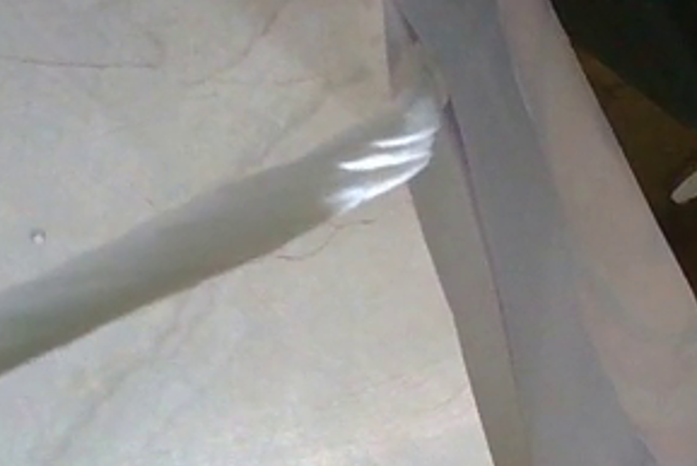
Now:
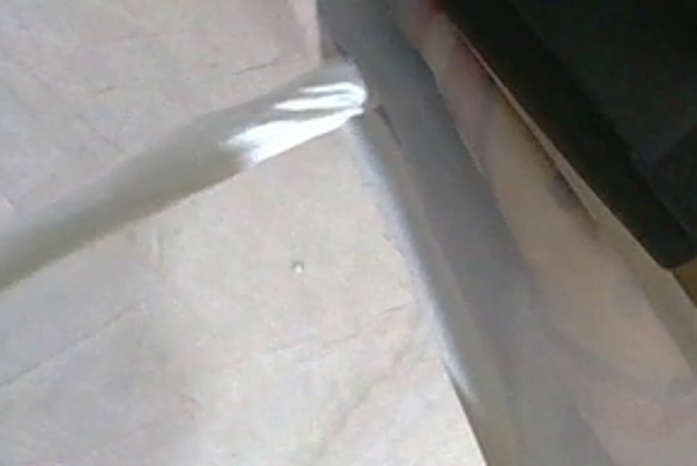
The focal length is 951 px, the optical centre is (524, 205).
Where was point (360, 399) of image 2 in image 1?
[113, 388]
